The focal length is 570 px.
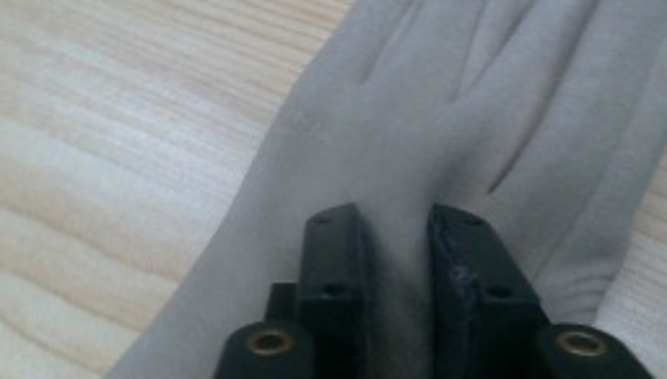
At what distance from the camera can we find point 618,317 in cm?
10.8

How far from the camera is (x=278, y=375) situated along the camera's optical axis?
0.206 feet

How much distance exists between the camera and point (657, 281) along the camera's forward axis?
115 mm

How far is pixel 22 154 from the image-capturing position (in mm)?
128

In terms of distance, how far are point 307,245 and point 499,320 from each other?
0.031m

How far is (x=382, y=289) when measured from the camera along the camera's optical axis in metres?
0.096

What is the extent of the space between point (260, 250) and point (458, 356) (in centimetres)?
3.9

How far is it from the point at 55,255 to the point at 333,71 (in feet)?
0.231

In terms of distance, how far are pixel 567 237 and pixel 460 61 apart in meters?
0.048

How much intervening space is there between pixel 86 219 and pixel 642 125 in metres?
0.117

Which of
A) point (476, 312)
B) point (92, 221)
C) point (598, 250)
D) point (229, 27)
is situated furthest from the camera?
point (229, 27)

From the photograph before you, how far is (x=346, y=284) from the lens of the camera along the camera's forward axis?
7.6 centimetres

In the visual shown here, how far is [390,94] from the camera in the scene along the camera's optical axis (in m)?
0.121

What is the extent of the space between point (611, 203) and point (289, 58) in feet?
0.265

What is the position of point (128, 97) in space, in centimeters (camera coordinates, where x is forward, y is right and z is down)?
(13.6, -4.9, -2.2)

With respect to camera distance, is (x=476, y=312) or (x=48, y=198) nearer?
(x=476, y=312)

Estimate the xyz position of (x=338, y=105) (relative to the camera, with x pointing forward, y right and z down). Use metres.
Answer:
(0.120, 0.001, -0.017)

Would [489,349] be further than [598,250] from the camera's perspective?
No

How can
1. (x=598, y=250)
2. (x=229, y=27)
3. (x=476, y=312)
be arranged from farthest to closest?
(x=229, y=27) → (x=598, y=250) → (x=476, y=312)

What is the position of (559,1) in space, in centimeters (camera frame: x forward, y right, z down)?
(13.6, 5.3, -4.4)

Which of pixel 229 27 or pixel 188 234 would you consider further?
pixel 229 27

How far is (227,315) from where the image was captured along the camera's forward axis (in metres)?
0.093

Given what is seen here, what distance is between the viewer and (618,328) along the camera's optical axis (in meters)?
0.108
